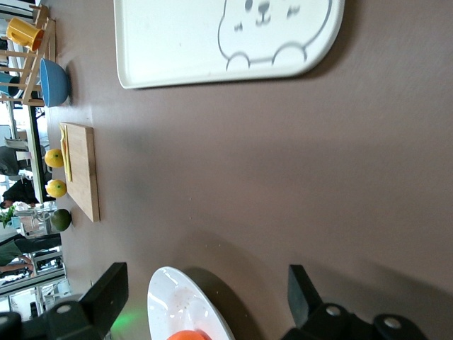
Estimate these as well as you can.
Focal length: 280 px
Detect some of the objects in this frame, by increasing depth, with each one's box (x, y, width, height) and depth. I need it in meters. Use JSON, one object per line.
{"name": "white tray", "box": [115, 0, 229, 89], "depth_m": 0.347}
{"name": "white plate", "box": [147, 266, 87, 74], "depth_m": 0.384}
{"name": "wooden cutting board", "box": [62, 123, 38, 99], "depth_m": 0.733}
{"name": "blue bowl", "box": [40, 59, 29, 48], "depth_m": 0.744}
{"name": "yellow mug", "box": [6, 17, 38, 34], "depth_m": 0.798}
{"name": "yellow utensil", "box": [59, 123, 13, 58], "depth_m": 0.841}
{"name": "yellow fruit", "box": [45, 149, 19, 19], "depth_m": 0.909}
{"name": "wooden rack", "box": [0, 6, 56, 101], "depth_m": 0.934}
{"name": "yellow fruit", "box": [45, 179, 22, 19], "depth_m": 0.986}
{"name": "green avocado", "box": [50, 209, 21, 23], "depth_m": 1.010}

